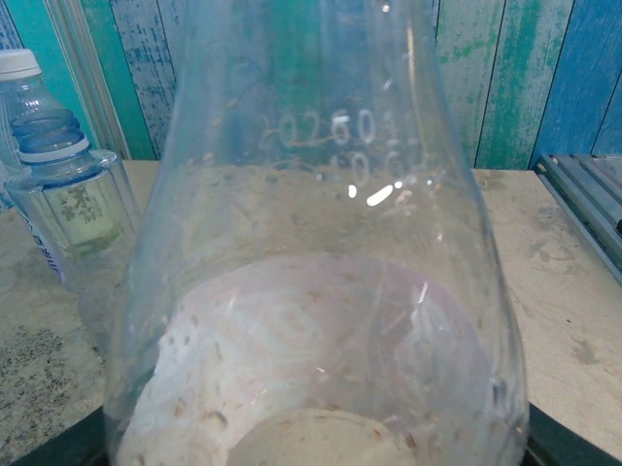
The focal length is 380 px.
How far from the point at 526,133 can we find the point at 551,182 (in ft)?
0.293

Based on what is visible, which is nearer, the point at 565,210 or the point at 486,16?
the point at 565,210

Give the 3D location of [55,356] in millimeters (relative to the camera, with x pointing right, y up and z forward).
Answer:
(-199, -96, 291)

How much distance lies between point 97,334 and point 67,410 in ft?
0.193

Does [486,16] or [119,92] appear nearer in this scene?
[486,16]

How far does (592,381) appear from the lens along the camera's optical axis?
0.252 meters

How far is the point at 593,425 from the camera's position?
22.7 cm

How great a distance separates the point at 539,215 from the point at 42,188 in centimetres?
46.5

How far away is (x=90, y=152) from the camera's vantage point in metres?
0.202

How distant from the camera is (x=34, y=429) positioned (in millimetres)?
242

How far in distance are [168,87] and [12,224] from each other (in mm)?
314

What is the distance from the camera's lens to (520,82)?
528mm

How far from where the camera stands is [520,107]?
1.795 ft

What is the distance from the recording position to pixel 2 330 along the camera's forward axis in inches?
12.53

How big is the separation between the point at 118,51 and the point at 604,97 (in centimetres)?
73.9

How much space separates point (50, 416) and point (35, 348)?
0.250 ft

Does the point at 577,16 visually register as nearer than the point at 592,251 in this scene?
No

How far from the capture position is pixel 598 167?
0.532 m

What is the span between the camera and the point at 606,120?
539 mm

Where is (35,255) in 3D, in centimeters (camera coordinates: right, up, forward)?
(-30.4, -2.4, 41.2)

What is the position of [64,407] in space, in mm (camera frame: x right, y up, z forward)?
(-168, -118, 254)

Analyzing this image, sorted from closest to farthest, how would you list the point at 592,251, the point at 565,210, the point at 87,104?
the point at 592,251 < the point at 565,210 < the point at 87,104

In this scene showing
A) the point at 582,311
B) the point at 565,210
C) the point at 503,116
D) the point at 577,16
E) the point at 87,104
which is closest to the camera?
the point at 582,311
